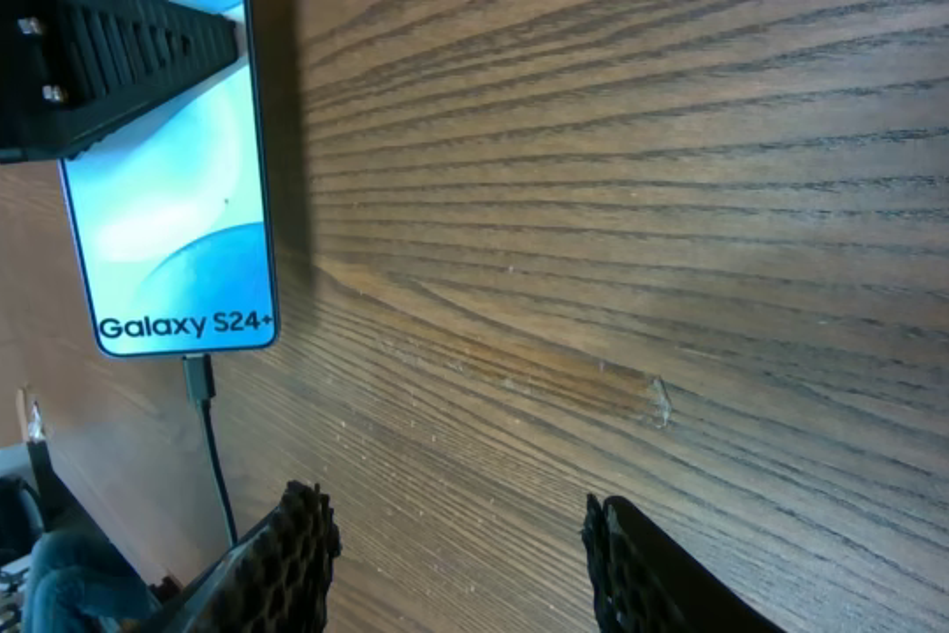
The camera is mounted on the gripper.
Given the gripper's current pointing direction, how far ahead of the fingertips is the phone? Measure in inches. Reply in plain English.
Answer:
It's 6.2 inches.
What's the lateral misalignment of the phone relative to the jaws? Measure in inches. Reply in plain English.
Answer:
4.9 inches to the left or so.
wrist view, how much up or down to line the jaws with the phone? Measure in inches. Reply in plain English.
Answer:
0.9 inches up relative to the gripper axis.
